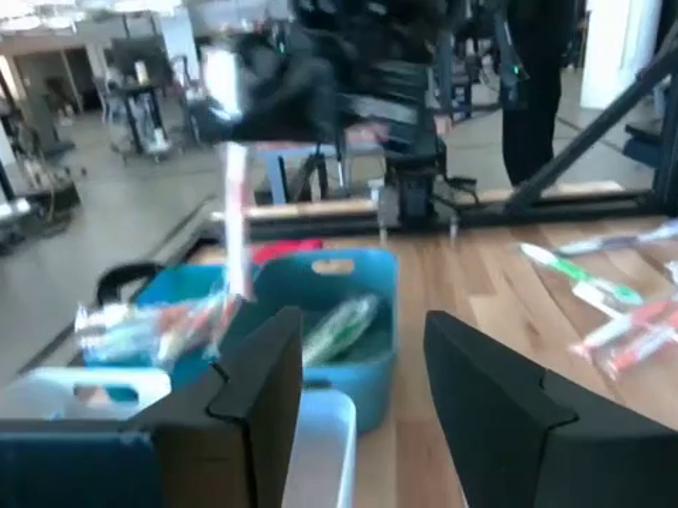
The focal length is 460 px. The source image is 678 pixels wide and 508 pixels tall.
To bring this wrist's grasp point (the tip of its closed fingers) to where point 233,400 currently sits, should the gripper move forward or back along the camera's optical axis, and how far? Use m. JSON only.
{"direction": "back", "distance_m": 0.046}

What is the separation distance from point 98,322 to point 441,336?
0.389 m

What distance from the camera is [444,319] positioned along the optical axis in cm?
9.9

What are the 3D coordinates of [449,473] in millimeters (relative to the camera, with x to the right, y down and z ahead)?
(78, 155, 323)

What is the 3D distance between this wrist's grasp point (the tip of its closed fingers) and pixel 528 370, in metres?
0.043

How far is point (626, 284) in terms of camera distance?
0.522 metres

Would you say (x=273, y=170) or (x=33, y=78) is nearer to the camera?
(x=273, y=170)

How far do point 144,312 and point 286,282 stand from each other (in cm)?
15.5

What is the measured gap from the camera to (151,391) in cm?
33.5

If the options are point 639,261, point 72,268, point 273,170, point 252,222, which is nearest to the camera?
point 639,261

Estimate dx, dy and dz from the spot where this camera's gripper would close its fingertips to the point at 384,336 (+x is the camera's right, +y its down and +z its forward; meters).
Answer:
(0.040, 0.065, 0.361)

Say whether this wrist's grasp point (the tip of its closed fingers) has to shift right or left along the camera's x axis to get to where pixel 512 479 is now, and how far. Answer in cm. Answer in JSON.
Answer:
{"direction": "right", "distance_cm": 1.9}

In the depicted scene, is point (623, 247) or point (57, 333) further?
point (57, 333)

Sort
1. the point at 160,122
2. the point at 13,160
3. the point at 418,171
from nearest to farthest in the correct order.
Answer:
the point at 418,171, the point at 13,160, the point at 160,122

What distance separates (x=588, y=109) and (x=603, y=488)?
5543mm

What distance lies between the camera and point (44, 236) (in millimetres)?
3691

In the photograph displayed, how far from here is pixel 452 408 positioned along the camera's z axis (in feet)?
0.292

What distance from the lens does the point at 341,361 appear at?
0.441 metres

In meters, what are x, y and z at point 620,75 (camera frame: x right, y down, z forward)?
(2.746, -1.744, 4.531)

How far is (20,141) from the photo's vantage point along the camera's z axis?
14.098 ft

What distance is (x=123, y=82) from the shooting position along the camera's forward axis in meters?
4.944

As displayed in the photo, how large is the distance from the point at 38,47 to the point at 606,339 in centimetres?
576.2

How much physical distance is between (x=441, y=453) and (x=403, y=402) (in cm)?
6.1

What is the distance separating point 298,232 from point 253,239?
0.077 m

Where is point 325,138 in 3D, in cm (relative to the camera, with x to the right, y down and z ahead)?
(-1.0, -7.9, 31.5)

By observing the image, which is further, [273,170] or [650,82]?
[273,170]

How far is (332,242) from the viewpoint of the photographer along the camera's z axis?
732 millimetres
